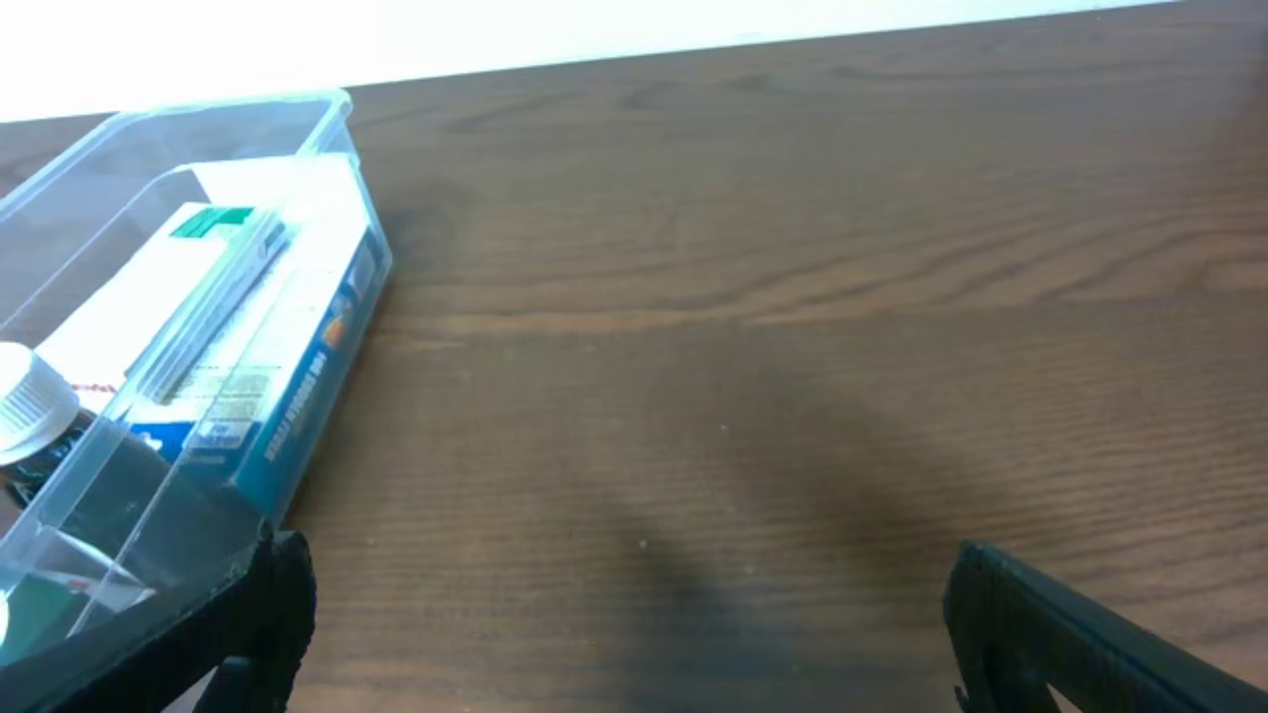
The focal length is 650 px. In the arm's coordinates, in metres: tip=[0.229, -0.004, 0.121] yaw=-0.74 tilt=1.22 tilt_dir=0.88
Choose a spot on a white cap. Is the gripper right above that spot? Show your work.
White cap: at (36, 395)
Where the gripper would land: below the picture
Error right in the picture ≈ -0.163 m
Error up in the picture ≈ 0.069 m
Picture right, in the arm's axes = (cos(yaw), sin(yaw)) = (cos(-0.74), sin(-0.74)) = (0.738, -0.674)
Picture up, in the arm's axes = (-sin(yaw), cos(yaw)) = (0.674, 0.738)
Move = error right * picture right + error up * picture up = -0.163 * (0.738, -0.674) + 0.069 * (0.674, 0.738) = (-0.074, 0.161) m
Target = tip + move = (0.229, -0.004) + (-0.074, 0.161) = (0.155, 0.157) m
Length of the move = sqrt((-0.074)^2 + 0.161^2) = 0.177 m
Lined up (within 0.02 m)? 0.177 >= 0.02, so no
